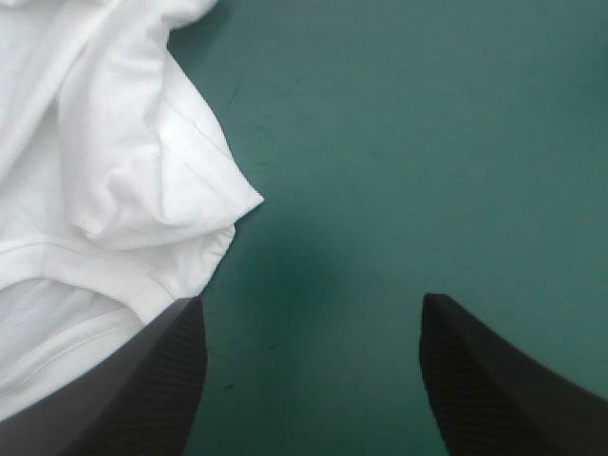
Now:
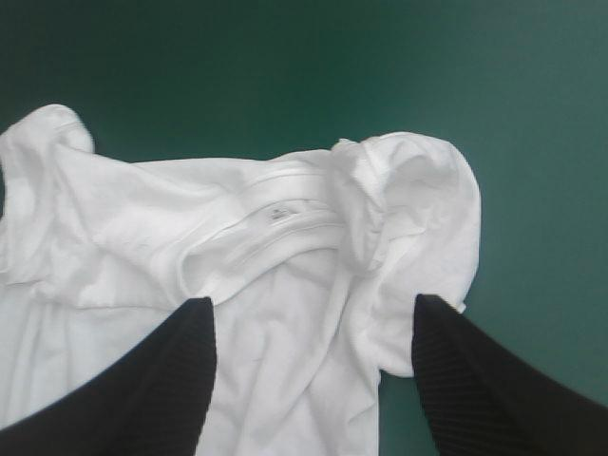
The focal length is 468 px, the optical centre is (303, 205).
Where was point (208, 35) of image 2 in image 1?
out of view
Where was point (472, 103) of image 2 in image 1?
out of view
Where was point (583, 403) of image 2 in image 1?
on the gripper
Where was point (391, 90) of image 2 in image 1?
out of view
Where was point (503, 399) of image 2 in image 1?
on the gripper
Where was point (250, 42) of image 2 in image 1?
out of view
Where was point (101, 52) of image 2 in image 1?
out of view
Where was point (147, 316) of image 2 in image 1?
out of view
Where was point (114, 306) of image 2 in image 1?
out of view
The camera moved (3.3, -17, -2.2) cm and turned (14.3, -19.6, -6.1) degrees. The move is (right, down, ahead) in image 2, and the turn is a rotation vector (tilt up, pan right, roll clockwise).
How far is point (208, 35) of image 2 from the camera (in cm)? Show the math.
In image 1: out of view, so can't triangulate
Depth by eye: about 43.4 cm
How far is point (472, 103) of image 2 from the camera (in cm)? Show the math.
In image 1: out of view, so can't triangulate
Depth by eye: about 34.9 cm
